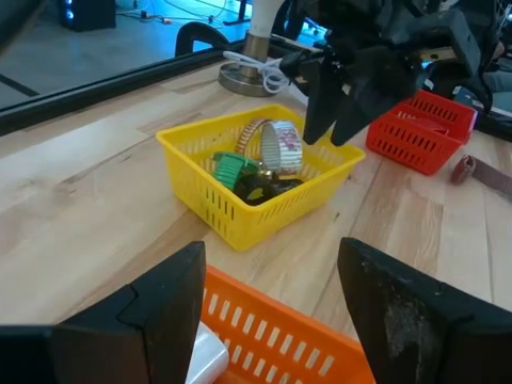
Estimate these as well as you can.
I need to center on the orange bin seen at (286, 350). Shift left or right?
right
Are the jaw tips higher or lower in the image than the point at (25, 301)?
higher
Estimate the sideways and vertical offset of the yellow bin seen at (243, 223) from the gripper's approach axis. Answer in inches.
0.4 to the left, 1.7 down
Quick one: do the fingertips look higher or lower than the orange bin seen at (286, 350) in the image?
higher
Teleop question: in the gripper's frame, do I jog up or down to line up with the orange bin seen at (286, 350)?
down
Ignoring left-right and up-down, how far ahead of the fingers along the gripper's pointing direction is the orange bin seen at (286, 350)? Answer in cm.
3.7
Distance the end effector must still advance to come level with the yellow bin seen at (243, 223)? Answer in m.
0.118
